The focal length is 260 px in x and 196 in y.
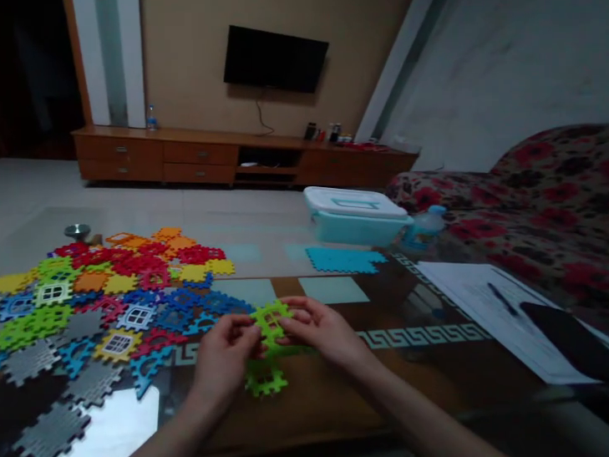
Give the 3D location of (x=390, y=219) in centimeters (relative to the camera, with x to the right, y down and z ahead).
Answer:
(20.7, -3.5, 73.0)

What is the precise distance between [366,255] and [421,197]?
0.758 metres

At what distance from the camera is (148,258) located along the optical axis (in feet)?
1.617

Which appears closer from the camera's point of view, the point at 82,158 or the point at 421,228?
the point at 421,228

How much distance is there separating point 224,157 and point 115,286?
5.169 ft

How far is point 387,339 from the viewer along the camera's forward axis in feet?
1.688

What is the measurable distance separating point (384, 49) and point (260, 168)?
1.589m

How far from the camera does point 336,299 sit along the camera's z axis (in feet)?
1.862

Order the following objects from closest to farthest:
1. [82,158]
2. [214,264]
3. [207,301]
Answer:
[207,301] → [214,264] → [82,158]

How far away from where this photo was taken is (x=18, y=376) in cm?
28.2

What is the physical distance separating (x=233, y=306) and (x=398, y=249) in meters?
0.511

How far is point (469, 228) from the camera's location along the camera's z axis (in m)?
1.215

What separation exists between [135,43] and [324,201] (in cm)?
182.3

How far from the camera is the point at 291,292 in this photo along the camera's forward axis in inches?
21.57

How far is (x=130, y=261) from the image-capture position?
474mm

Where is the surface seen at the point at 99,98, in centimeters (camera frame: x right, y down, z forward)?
(-135.3, -115.1, 139.9)

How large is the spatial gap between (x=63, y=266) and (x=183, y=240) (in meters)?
0.235

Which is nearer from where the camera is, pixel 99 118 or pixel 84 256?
pixel 84 256

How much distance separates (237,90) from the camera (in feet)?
5.695

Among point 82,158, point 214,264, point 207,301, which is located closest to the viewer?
point 207,301

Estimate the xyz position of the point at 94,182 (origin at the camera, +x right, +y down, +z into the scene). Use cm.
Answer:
(-143.5, -40.4, 153.2)

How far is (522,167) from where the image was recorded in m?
1.699

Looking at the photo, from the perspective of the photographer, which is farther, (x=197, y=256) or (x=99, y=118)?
(x=99, y=118)
